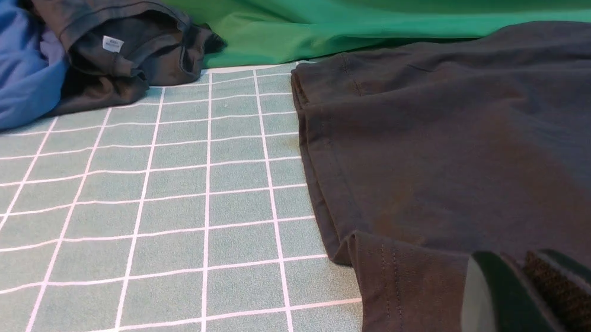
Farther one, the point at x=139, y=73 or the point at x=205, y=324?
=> the point at x=139, y=73
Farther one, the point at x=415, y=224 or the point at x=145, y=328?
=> the point at x=415, y=224
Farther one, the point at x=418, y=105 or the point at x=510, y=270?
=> the point at x=418, y=105
